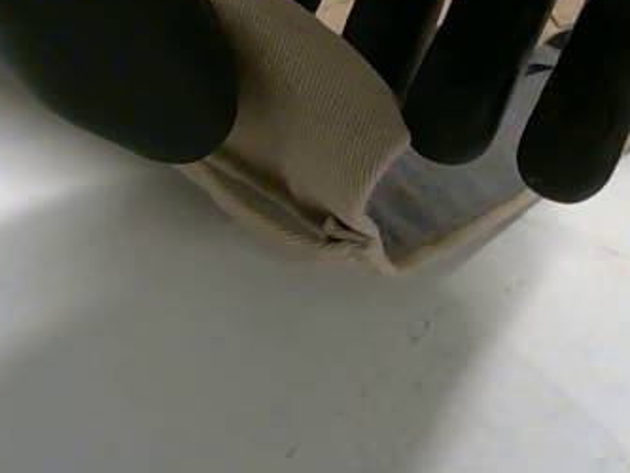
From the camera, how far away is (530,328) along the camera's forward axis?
18.5 cm

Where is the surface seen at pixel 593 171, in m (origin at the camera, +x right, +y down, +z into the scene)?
(0.043, -0.010, 0.114)

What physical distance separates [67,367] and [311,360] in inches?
1.82

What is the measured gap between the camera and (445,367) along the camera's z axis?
163 millimetres

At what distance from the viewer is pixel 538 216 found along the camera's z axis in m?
0.223

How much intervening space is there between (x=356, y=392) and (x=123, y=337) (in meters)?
0.046

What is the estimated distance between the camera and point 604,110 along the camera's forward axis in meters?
0.112

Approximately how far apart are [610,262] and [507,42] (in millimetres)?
124

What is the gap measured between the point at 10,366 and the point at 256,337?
0.147 ft

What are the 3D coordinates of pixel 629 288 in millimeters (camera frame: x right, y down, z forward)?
(92, 15, 216)

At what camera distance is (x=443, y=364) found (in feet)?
0.537

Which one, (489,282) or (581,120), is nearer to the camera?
(581,120)

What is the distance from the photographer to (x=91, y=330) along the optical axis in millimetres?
133

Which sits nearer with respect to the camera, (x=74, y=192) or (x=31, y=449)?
(x=31, y=449)

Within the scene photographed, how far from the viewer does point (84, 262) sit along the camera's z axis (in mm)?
142

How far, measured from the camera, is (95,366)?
12.9 cm

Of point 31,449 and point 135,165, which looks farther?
point 135,165

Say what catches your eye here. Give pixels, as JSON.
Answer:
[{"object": "bunched waistband", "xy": [311, 137]}]
